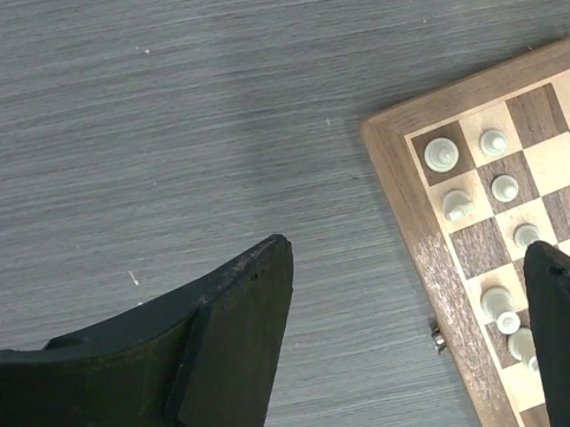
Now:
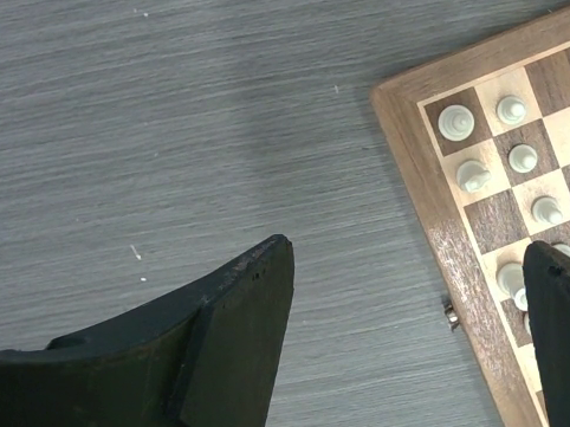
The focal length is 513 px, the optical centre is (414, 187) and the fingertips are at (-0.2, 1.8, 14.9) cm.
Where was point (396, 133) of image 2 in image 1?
[385, 164]
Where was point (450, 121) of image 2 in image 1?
[435, 154]
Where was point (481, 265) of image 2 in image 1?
[466, 290]
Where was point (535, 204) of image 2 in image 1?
[516, 231]
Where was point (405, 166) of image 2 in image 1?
[393, 195]
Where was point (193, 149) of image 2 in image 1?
[190, 179]
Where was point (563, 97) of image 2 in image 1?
[542, 130]
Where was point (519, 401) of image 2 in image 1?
[504, 421]
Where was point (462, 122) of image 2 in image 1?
[447, 155]
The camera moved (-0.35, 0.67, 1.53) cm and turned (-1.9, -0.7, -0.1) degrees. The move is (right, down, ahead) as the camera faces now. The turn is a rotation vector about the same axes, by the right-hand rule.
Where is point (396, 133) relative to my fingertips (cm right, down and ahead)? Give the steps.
In image 1: (385, 164)
Lens distortion: small
With the camera's turn undone = (385, 164) rotated by (1.9, 0.7, 0.1) degrees = (391, 147)
Shift in y = 147 - 133 = 14 px
Pixels from centre = 147 - 187 = -40 px
Depth = (focal length * move down - pixels from centre * move ahead) / shift = (513 * 0.67 - (-40) * 1.53) / 14 = (343.71 - (-61.2)) / 14 = 404.91 / 14 = 28.9 cm
Right of the camera = (x - centre x) * depth / focal length = (396 - 414) * 28.9 / 513 = -1.0 cm
Down from the camera = (y - centre y) * depth / focal length = (133 - 187) * 28.9 / 513 = -3.0 cm
Offset = (right, down, depth) - fingertips = (-1.0, -3.0, 28.9) - (-0.2, 1.8, 14.9) = (-0.8, -4.8, 14.0) cm
Would closing now pinch that exact spot? no
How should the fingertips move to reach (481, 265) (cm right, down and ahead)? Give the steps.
In image 1: (466, 290)
Lens distortion: small
With the camera's turn undone = (466, 290) rotated by (1.9, 0.7, 0.1) degrees = (472, 273)
Shift in x = 472 - 481 = -9 px, too small to triangulate
Estimated depth ≈ 29.8 cm
Right of the camera = (x - centre x) * depth / focal length = (481 - 414) * 29.8 / 513 = 3.9 cm
Down from the camera = (y - centre y) * depth / focal length = (265 - 187) * 29.8 / 513 = 4.5 cm
Offset = (right, down, depth) - fingertips = (3.9, 4.5, 29.8) - (-0.2, 1.8, 14.9) = (4.1, 2.7, 14.9) cm
Would closing now pinch that exact spot? no
